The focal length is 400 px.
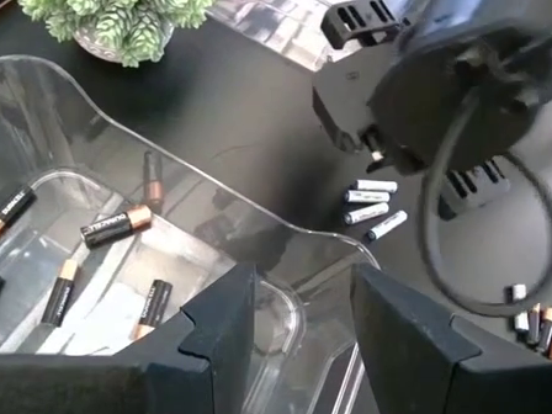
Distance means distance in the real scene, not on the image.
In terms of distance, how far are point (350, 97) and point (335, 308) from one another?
0.149 m

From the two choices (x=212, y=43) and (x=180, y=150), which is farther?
(x=212, y=43)

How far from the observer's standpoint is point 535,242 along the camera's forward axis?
0.413 meters

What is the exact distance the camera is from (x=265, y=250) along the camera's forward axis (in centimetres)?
28.7

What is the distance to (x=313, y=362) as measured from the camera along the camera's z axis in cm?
29.6

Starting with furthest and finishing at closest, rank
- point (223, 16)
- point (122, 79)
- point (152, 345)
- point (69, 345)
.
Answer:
point (223, 16), point (122, 79), point (69, 345), point (152, 345)

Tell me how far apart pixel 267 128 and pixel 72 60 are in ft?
0.591

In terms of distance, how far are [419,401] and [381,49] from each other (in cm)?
21.6

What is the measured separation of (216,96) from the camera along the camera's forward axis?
1.211 feet

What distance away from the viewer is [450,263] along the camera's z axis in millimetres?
370

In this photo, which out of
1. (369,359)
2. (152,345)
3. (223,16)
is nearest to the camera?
(152,345)

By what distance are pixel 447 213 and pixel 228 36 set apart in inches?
10.97

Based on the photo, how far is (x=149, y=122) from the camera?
1.109 feet

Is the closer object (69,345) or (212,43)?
(69,345)

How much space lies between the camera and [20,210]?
0.278m

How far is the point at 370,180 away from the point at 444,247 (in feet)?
0.308

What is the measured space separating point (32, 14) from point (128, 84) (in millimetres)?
89

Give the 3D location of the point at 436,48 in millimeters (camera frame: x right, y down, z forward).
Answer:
(61, -60, 152)

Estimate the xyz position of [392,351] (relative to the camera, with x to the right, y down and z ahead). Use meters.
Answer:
(0.022, 0.028, 0.077)

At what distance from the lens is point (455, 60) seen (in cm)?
15.2

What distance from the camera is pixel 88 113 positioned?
0.231 meters

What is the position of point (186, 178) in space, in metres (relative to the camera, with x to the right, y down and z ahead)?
(-0.057, -0.018, 0.254)

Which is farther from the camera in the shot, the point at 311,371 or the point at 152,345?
the point at 311,371
